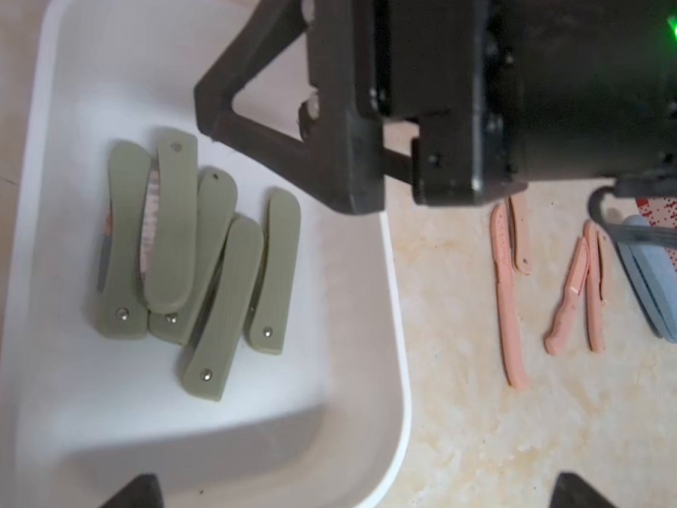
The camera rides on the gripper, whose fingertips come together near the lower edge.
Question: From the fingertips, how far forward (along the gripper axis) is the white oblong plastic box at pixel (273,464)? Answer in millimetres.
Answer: 92 millimetres more.

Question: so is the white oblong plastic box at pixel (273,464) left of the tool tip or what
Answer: yes

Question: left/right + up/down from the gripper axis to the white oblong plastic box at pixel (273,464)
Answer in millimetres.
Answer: Move the gripper 43 millimetres left and 105 millimetres down.

